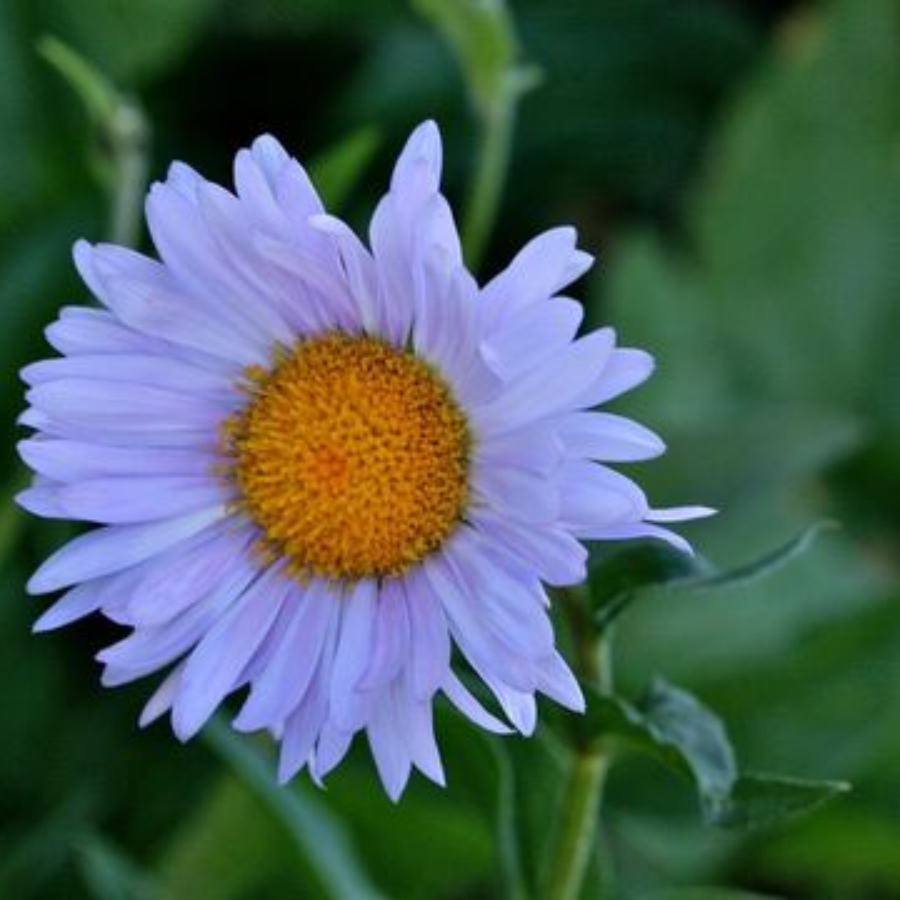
I'd like the distance from the camera to the green leaf at pixel (x=706, y=758). Give it in inches. Digits only.
9.2
